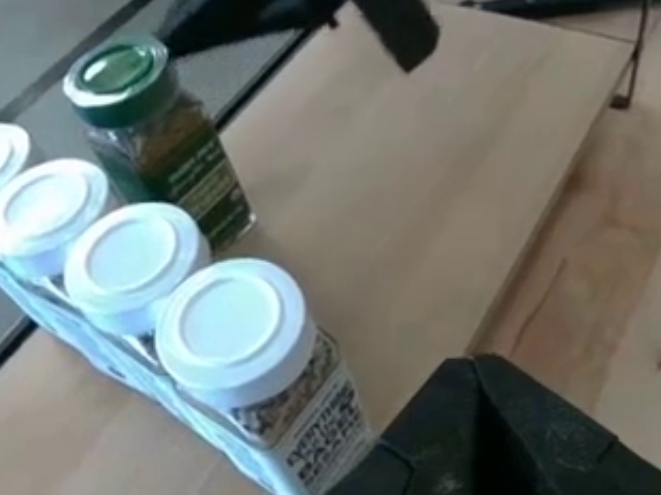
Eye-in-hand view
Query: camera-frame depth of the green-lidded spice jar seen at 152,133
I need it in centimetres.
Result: Around 29.2 centimetres.
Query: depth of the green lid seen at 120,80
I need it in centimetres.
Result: Around 27.7 centimetres.
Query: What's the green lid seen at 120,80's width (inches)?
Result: Around 1.6 inches.
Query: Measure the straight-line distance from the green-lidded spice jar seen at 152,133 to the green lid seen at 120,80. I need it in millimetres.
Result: Around 25 millimetres.
